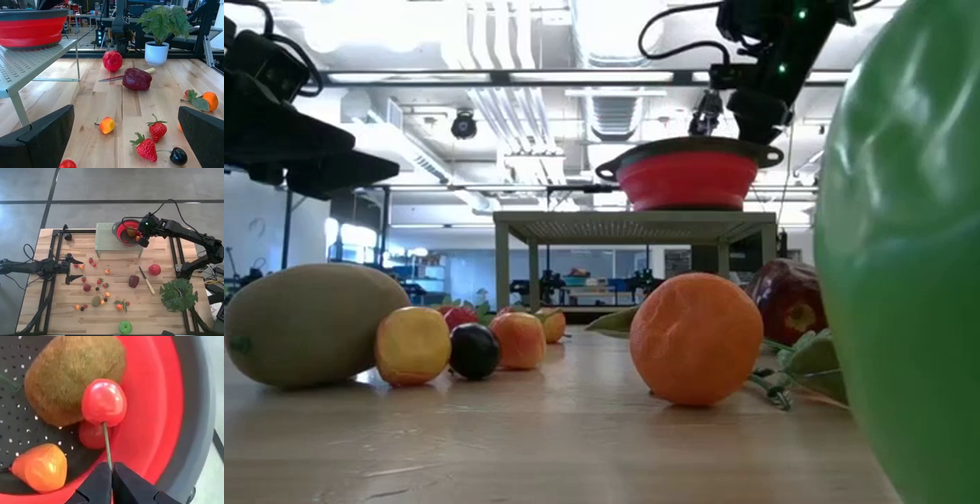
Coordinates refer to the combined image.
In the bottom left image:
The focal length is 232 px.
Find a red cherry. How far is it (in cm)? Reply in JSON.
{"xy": [103, 401], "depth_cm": 11.2}
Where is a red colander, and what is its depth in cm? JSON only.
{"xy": [173, 393], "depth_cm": 14.8}
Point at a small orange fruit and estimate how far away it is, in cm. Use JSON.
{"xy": [42, 466], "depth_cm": 14.2}
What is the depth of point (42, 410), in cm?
14.3
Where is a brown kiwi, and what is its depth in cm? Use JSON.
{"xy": [70, 369], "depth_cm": 13.0}
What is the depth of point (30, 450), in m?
0.160
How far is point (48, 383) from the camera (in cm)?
13.2
